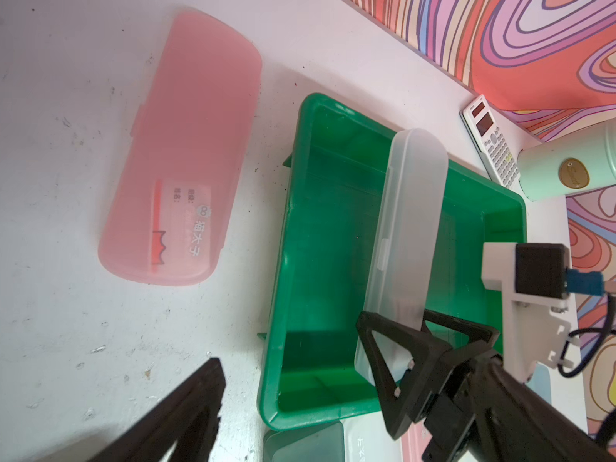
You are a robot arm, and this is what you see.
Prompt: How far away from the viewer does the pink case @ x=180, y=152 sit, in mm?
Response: Approx. 204 mm

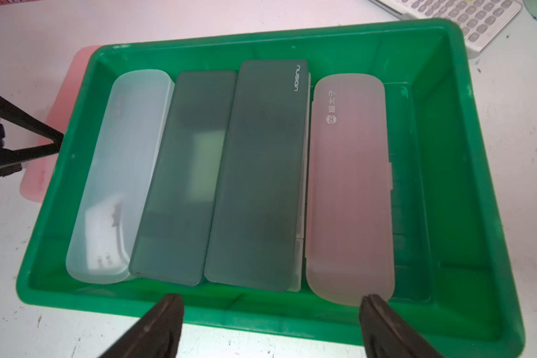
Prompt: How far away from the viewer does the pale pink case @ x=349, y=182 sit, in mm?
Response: Approx. 206 mm

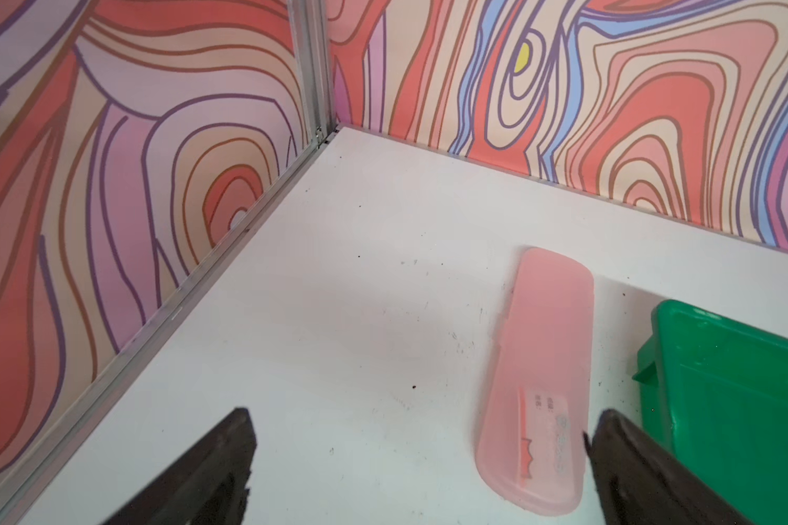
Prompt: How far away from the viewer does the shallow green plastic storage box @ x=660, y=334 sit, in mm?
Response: Approx. 273 mm

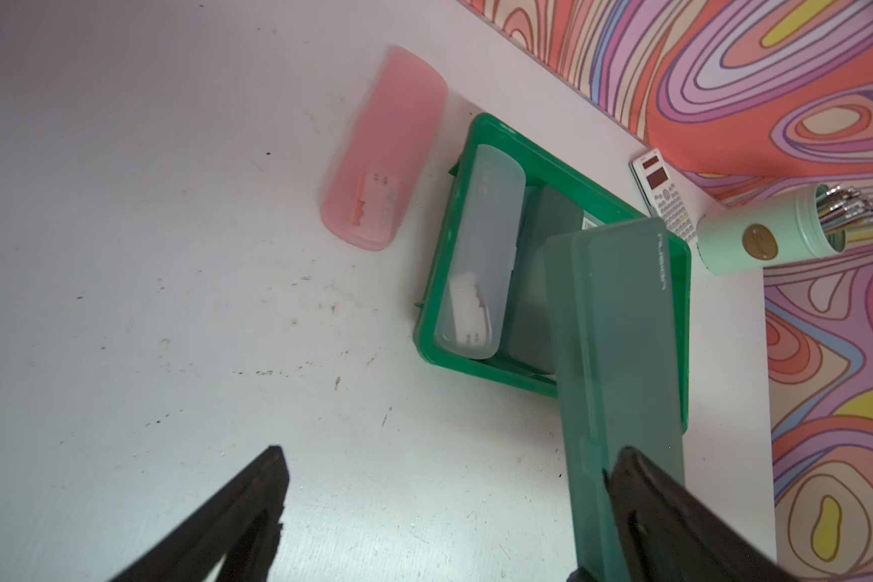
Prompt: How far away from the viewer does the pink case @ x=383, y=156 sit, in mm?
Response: Approx. 341 mm

